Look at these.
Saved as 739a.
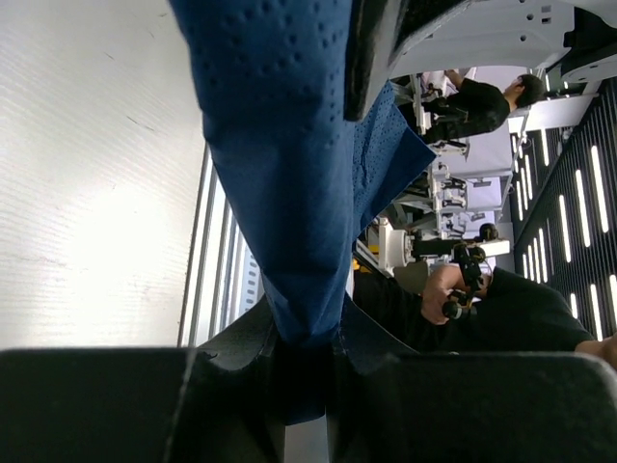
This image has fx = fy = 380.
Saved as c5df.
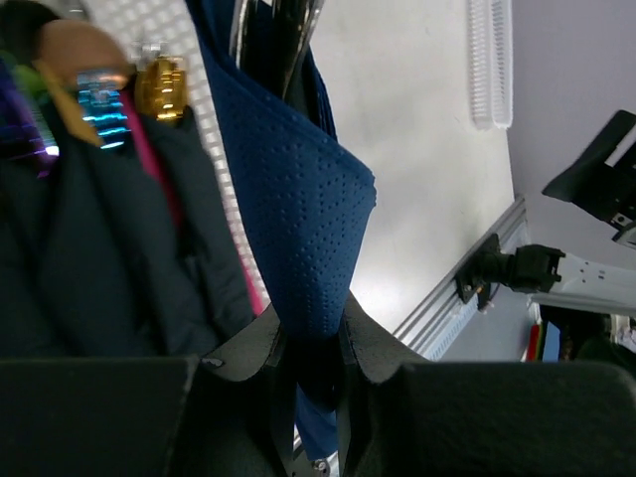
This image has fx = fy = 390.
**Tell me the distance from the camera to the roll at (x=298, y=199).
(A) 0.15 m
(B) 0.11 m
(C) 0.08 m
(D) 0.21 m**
C

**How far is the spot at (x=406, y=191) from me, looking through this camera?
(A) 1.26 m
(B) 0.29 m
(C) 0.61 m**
C

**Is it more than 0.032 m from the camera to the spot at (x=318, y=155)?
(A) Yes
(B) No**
A

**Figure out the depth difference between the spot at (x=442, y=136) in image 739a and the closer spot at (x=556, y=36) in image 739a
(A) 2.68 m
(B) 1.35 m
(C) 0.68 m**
A

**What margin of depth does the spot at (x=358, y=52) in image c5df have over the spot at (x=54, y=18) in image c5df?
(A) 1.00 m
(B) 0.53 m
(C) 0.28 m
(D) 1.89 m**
C

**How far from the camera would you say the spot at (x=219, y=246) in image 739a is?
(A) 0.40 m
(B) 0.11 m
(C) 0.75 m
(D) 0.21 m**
A

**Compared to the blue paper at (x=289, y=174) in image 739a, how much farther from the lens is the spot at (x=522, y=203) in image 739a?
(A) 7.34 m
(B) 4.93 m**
B

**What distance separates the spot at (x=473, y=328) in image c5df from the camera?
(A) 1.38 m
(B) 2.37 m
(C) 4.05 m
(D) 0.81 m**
D

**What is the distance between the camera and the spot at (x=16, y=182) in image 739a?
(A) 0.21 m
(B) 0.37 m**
A

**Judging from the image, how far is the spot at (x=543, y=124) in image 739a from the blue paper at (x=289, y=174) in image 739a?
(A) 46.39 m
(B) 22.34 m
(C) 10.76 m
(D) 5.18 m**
D

